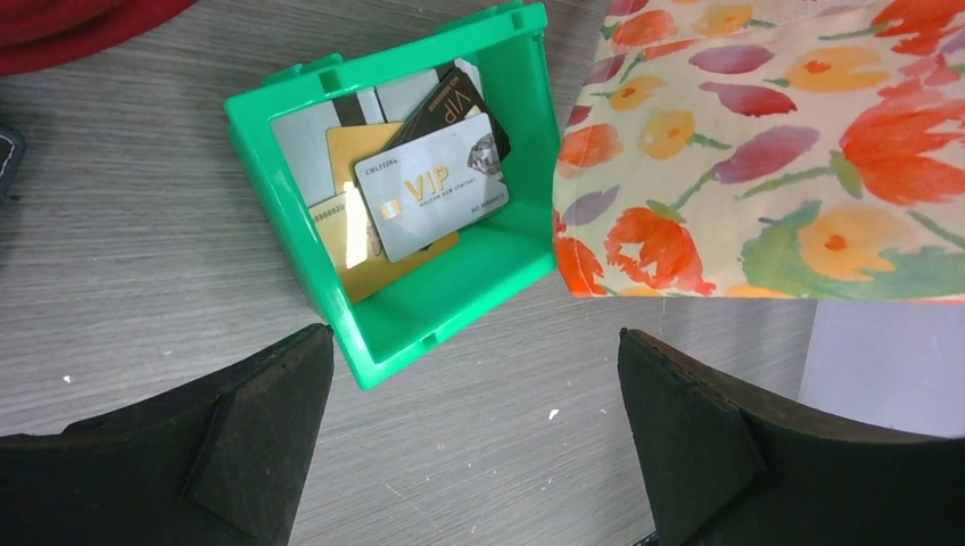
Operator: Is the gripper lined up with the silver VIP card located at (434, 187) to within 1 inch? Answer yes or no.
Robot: no
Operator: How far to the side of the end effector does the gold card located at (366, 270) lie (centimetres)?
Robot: left by 5.7 centimetres
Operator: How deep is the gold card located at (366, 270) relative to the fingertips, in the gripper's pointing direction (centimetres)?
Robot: ~8.2 centimetres
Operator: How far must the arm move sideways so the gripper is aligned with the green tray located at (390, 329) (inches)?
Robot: left by 1.5 inches
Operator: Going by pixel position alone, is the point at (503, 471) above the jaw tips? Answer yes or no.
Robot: no
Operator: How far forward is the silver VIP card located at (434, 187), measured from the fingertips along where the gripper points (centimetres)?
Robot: ~12.3 centimetres
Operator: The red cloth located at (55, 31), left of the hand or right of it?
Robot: left
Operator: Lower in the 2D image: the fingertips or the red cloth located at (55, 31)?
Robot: the fingertips
